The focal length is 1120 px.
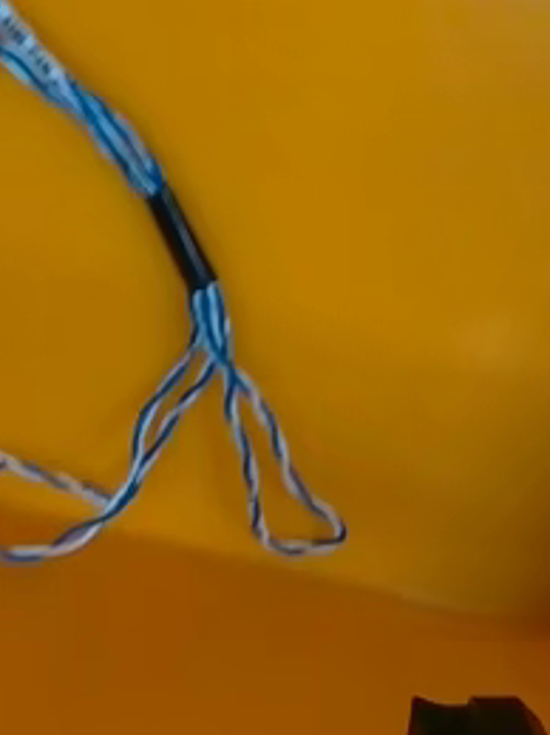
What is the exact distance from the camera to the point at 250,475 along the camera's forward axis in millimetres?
212

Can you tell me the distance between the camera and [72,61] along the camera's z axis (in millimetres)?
171

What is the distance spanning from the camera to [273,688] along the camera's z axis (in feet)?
0.66

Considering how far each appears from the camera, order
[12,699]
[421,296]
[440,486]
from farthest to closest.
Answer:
[440,486], [421,296], [12,699]

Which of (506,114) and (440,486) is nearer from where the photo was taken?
(506,114)

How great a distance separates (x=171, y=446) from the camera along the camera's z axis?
8.21 inches

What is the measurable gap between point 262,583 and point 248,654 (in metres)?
0.02

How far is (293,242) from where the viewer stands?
0.19m

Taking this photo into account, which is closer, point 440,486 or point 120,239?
point 120,239

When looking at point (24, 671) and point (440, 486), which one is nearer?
point (24, 671)

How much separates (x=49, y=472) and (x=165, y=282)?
0.04 m

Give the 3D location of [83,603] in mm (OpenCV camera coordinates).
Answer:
(-33, 40, 200)

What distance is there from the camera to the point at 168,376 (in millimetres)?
201

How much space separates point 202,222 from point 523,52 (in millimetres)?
60

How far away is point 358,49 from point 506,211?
40 mm

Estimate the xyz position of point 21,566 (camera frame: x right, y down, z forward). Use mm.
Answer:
(-45, 35, 202)

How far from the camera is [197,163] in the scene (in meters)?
0.18

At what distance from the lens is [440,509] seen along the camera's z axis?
22.5cm

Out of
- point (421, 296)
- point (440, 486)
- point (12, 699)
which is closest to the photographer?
point (12, 699)

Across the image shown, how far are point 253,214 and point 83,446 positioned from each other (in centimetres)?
5.4

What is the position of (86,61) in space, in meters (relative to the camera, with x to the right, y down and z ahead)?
(-0.030, -0.048, 0.171)

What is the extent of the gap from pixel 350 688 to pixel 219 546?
1.34 inches

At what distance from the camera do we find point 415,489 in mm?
222
